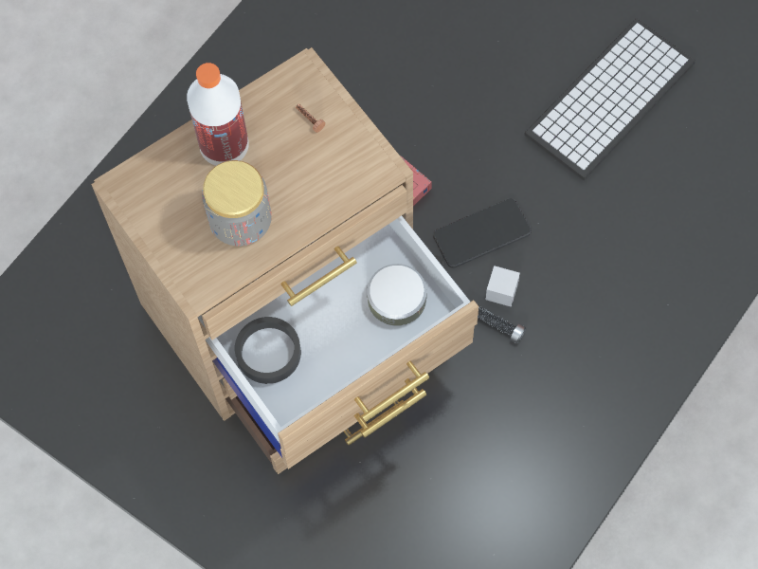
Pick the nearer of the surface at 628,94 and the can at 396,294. can at 396,294
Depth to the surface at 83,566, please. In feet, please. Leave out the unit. 10.7
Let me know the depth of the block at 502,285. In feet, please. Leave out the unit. 8.3
